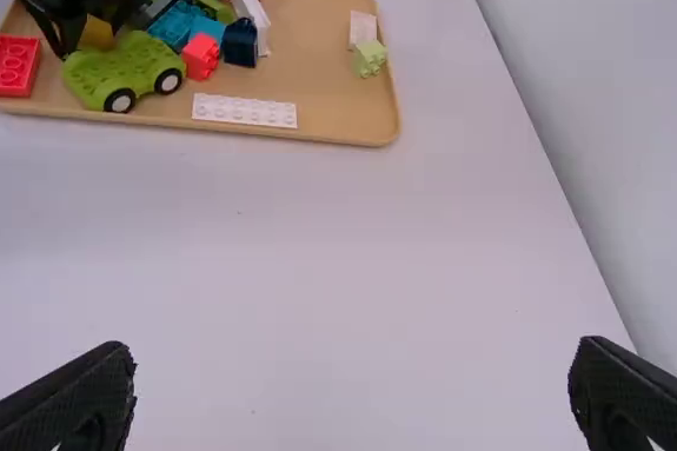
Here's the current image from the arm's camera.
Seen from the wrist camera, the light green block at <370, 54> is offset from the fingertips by 1.7 cm to the right.
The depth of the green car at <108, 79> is 39.4 cm.
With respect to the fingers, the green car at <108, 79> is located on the left.
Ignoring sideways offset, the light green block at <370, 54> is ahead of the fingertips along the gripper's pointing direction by 44.6 cm.
